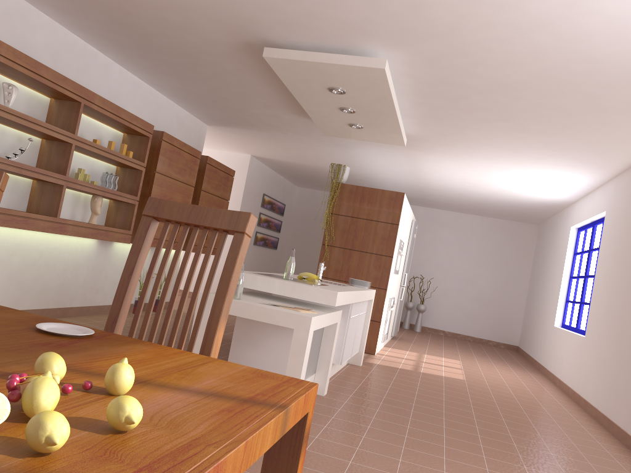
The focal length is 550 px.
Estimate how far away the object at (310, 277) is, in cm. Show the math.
Edges: (297, 276), (320, 279)
Real size ≈ 19.5 cm
Size in the image = √((320 − 297)² + (279 − 276)²) = 23 px
Distance = focal length × real size / size in the image = 550 × 19.5 / 23 = 466.3 cm
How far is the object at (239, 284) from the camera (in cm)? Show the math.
Edges: (243, 265), (235, 299)
Real size ≈ 22.2 cm
Size in the image = √((243 − 235)² + (299 − 265)²) = 35 px
Distance = focal length × real size / size in the image = 550 × 22.2 / 35 = 348.9 cm
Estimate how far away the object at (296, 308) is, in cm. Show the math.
Edges: (270, 305), (316, 312)
Real size ≈ 29.8 cm
Size in the image = √((316 − 270)² + (312 − 305)²) = 47 px
Distance = focal length × real size / size in the image = 550 × 29.8 / 47 = 348.7 cm
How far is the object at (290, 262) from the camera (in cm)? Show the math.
Edges: (294, 248), (287, 279)
Real size ≈ 23.6 cm
Size in the image = √((294 − 287)² + (279 − 248)²) = 32 px
Distance = focal length × real size / size in the image = 550 × 23.6 / 32 = 405.6 cm
